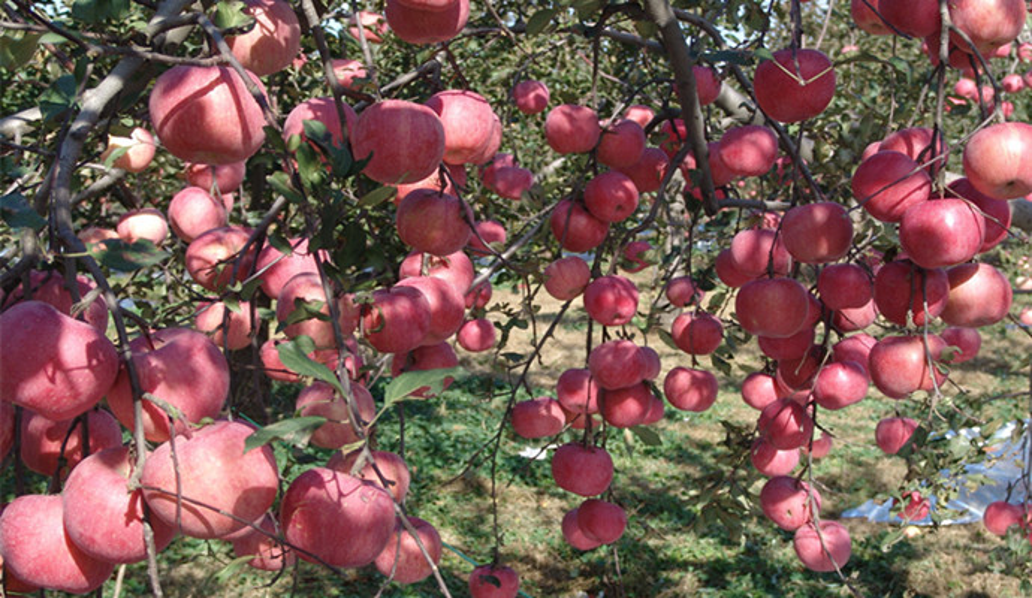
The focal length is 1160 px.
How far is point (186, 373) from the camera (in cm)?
80.2
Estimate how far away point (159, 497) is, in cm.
75.3
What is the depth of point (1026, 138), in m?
0.991
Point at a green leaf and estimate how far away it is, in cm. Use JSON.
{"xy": [418, 383], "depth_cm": 76.1}
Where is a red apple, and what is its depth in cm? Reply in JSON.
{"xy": [211, 480], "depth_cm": 76.2}
